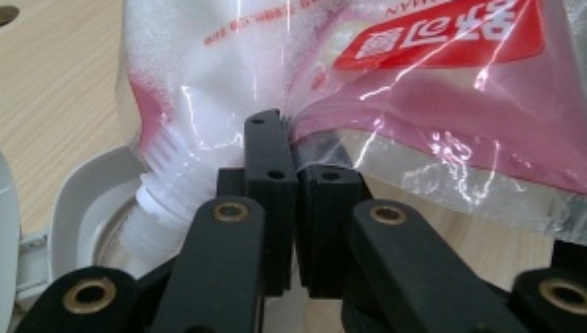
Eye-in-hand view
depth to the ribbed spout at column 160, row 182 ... 12.5 cm
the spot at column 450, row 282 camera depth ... 6.2 cm
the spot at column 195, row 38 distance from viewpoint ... 13.5 cm
